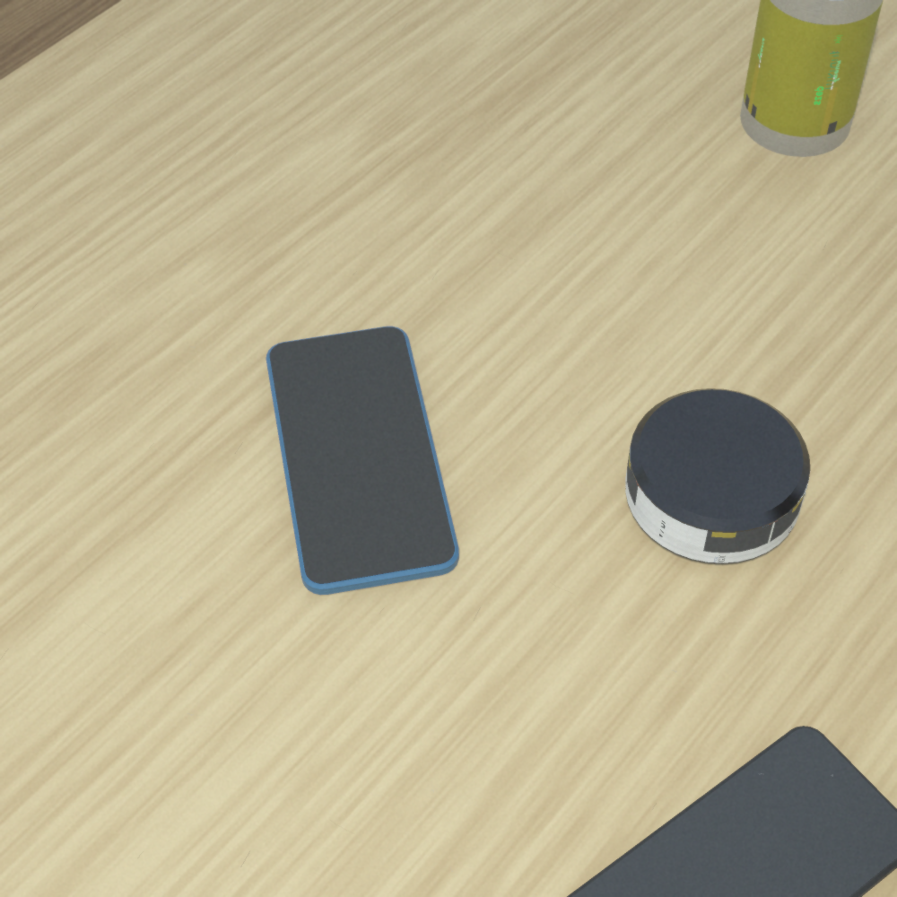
3D dist the can at (x=717, y=475) to the phone at (x=360, y=461): 174 mm
depth of the phone at (x=360, y=461): 767 mm
sensor-to-can at (x=717, y=475) distance: 726 mm
